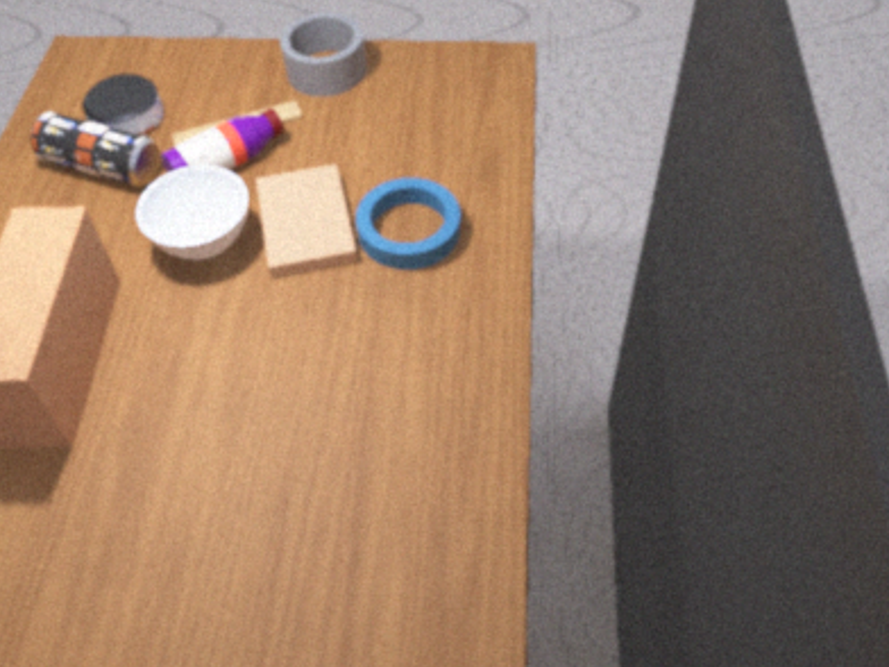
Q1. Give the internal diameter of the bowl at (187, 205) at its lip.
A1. Around 10.0 cm

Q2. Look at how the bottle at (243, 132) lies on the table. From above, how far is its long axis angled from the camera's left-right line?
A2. Around 38°

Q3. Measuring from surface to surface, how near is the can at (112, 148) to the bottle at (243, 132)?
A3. Around 1.1 cm

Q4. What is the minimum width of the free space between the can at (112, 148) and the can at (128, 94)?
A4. Around 0.8 cm

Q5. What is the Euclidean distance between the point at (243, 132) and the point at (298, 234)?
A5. Around 14.4 cm

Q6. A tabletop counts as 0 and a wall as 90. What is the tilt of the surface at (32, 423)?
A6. Around 90°

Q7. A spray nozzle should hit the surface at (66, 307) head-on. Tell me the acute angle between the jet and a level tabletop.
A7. Around 0°

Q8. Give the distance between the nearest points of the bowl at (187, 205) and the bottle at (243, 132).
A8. Around 1.6 cm

